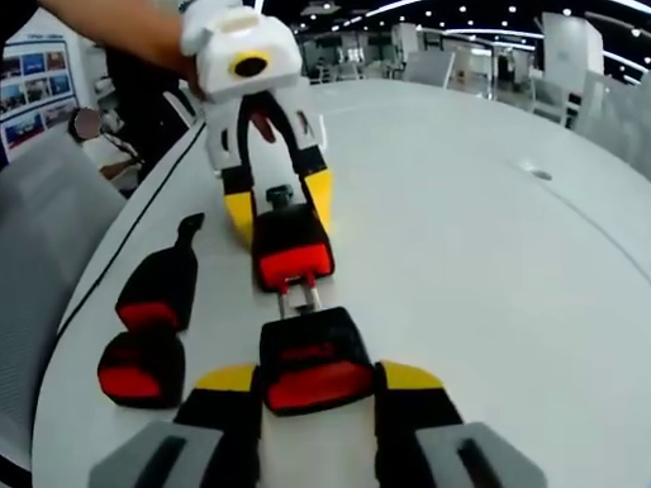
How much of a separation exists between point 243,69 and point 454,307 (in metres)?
0.20

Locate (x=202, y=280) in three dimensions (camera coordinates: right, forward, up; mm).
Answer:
(-95, 191, -28)

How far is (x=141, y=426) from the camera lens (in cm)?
9.8

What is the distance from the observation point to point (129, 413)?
0.339 ft

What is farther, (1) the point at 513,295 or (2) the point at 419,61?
(2) the point at 419,61

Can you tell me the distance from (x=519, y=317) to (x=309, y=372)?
135 mm

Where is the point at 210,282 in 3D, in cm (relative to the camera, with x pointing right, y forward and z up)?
(-8.7, 19.0, -2.9)

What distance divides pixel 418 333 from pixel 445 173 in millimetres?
224

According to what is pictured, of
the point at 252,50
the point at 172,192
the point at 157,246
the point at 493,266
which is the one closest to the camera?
the point at 252,50

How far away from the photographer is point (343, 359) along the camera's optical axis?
4.14 inches

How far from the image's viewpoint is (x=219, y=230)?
0.24m

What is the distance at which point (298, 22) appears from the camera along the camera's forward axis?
484.2 centimetres

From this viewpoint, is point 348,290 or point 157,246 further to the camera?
point 157,246

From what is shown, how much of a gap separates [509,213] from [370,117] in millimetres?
423

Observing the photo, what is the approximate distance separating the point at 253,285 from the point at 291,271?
35 millimetres

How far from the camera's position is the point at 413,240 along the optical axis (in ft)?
0.67

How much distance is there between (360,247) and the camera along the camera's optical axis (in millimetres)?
203

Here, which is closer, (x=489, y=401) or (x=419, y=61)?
(x=489, y=401)

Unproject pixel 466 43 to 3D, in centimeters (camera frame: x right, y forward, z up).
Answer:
(330.9, 419.8, 456.1)

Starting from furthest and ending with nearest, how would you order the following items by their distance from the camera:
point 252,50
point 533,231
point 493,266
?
point 533,231 → point 493,266 → point 252,50

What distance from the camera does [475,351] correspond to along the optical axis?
0.407ft

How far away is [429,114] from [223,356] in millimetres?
637

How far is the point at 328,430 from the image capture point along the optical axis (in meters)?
0.10
